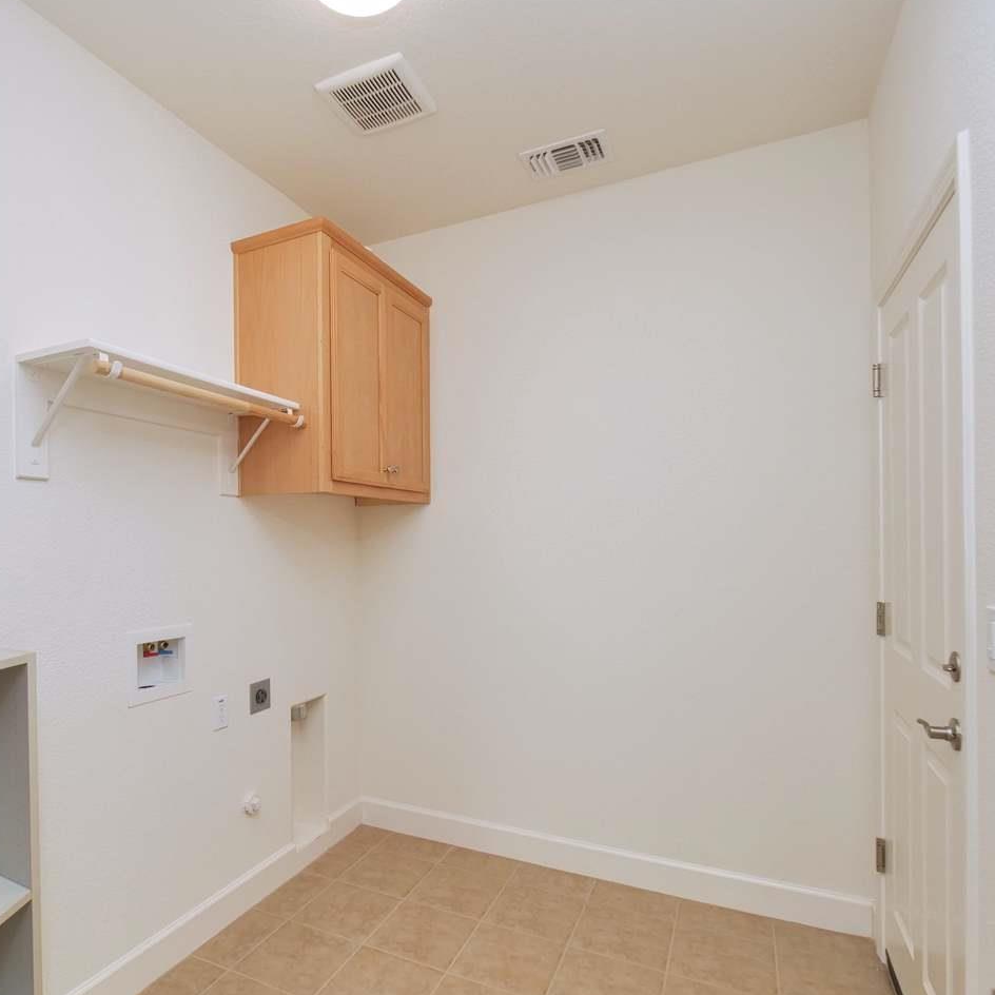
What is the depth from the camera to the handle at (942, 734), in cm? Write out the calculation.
Edges: (918, 724), (960, 724)
Real size across the line of sight ≈ 9.1 cm
Apparent size = 960 - 918 = 42 px
Focal length ≈ 610 px
Depth = focal length * real size / apparent size = 610 * 9.1 / 42 = 132.2 cm
